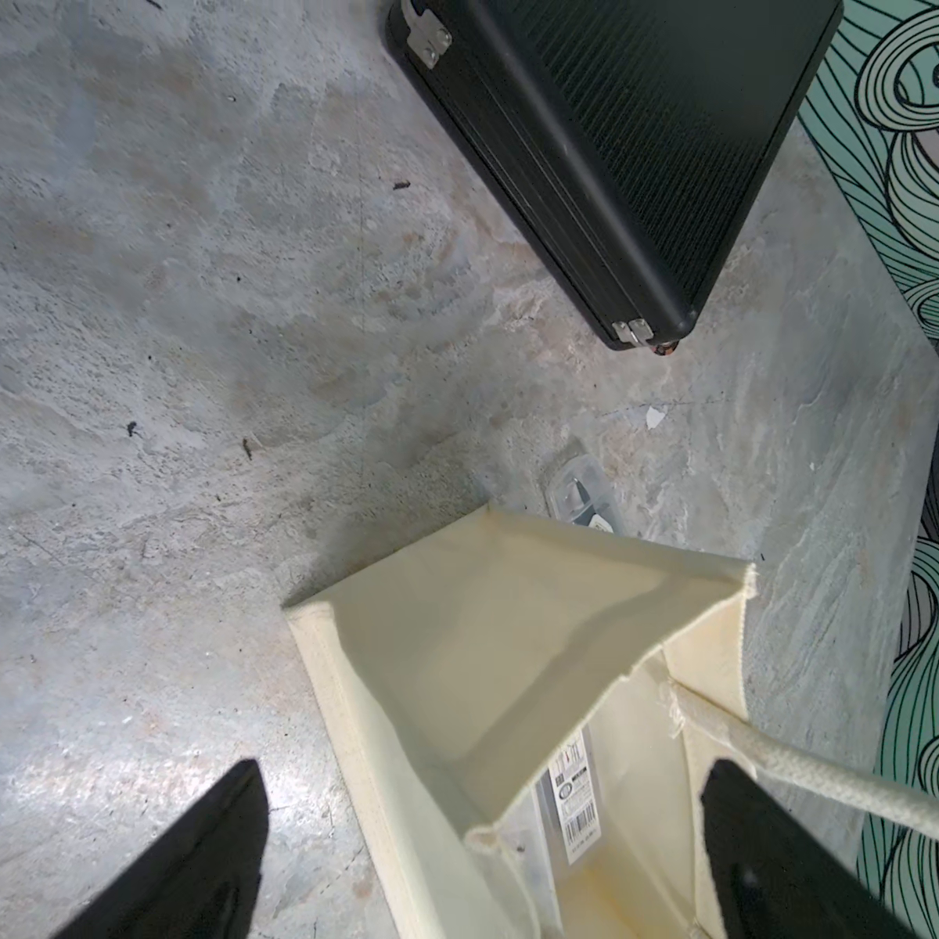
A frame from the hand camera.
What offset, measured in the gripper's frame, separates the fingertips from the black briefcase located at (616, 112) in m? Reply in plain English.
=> To get to the black briefcase: 0.066 m right, 0.123 m up and 0.247 m forward.
